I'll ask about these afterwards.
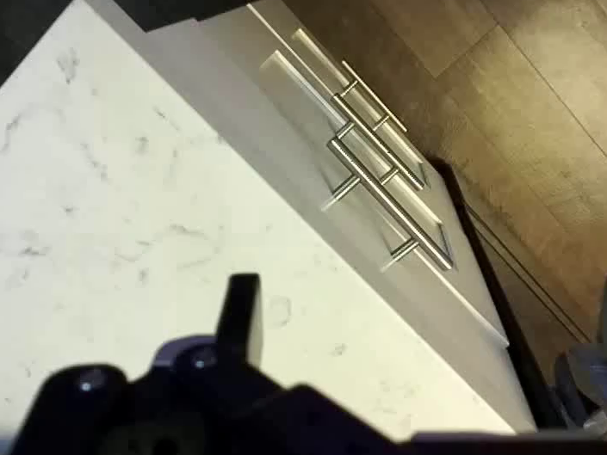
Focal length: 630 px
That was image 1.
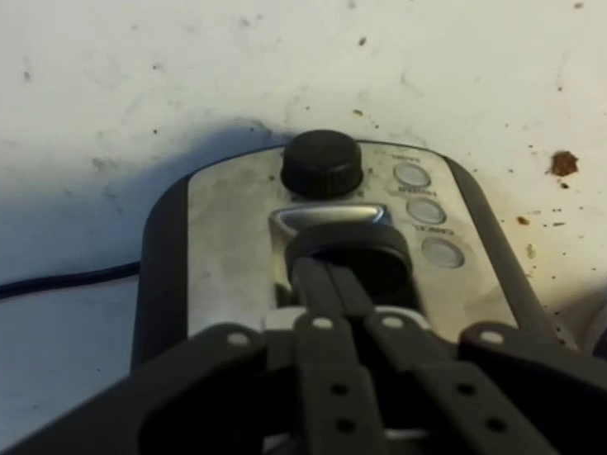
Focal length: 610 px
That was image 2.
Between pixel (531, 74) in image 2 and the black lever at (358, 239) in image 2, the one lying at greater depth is pixel (531, 74) in image 2.
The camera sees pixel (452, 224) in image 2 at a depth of 0.208 metres.
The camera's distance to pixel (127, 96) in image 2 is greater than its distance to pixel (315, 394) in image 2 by 0.139 metres.
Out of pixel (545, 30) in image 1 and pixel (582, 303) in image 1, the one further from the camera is pixel (582, 303) in image 1.
